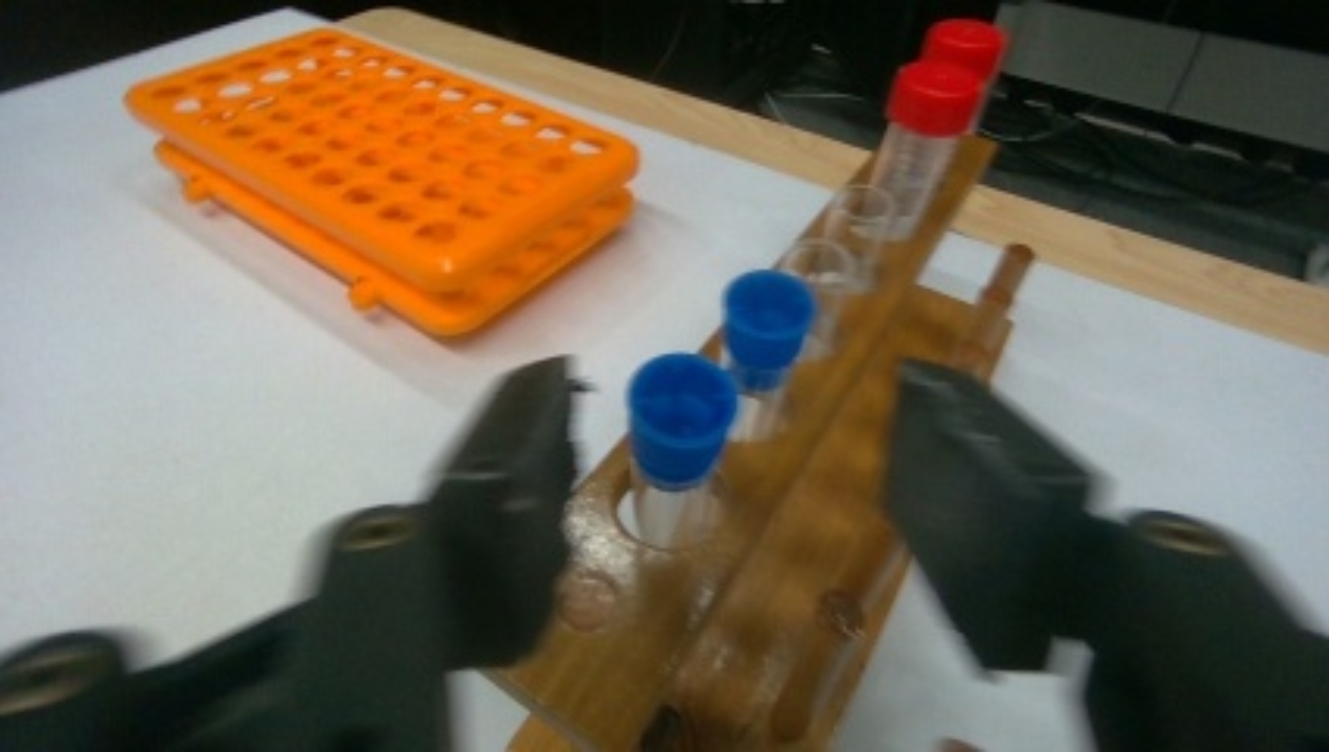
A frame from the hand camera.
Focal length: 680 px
- Based on real dimensions, which is larger, the orange rack at column 437, row 186 or the red cap at column 935, row 89? Answer in JSON.
- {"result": "orange rack"}
- Seen from the wrist camera, is moving the red cap at column 935, row 89 toward the orange rack at column 437, row 186 a move to the right or to the left? Answer in JSON.
- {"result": "left"}
- From the camera's point of view, does the orange rack at column 437, row 186 need to move closer or farther to get to the red cap at column 935, row 89? Answer in JSON.
- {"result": "closer"}
